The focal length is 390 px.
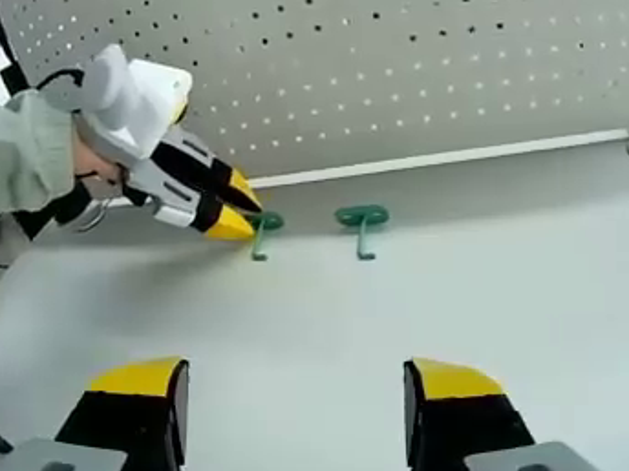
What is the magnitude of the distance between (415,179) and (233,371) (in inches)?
9.19

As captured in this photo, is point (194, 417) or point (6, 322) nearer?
point (194, 417)

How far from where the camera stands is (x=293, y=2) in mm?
282

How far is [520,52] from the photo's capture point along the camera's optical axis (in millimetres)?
271

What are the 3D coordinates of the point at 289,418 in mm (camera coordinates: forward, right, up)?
(215, -13, -111)

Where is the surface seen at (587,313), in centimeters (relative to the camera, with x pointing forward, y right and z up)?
(19.8, 17.2, -5.5)

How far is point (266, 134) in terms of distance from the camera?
379 mm

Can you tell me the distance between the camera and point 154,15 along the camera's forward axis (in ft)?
1.003

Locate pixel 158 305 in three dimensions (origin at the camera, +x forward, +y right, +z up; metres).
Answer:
(0.322, -0.137, -0.066)

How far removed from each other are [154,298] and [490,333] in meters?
0.277

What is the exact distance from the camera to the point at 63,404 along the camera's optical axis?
0.831ft

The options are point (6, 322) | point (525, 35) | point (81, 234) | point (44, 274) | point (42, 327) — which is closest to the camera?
point (525, 35)

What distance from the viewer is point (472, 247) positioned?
10.74 inches

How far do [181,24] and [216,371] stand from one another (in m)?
0.304

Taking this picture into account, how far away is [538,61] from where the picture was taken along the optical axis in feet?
0.892

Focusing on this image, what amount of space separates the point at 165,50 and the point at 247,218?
0.619 ft

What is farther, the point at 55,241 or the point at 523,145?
the point at 55,241

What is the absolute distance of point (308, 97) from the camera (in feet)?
1.125

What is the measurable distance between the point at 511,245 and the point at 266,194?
253 mm

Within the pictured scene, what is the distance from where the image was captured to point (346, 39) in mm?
298

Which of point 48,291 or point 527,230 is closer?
point 527,230

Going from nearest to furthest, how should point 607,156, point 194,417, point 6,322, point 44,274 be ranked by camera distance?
point 194,417
point 607,156
point 6,322
point 44,274

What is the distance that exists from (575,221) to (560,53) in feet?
0.481
